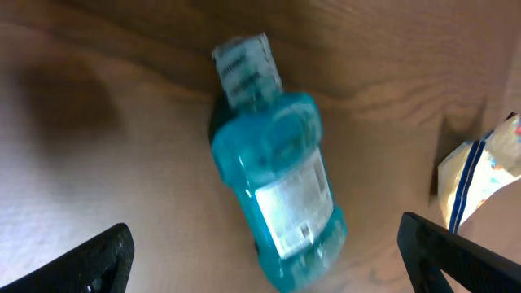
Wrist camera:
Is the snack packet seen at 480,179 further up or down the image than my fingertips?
up
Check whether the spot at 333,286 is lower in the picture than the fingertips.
yes
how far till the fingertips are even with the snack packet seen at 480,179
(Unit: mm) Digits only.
216
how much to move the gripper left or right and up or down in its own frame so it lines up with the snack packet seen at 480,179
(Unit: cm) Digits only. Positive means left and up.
[-28.2, -10.7]
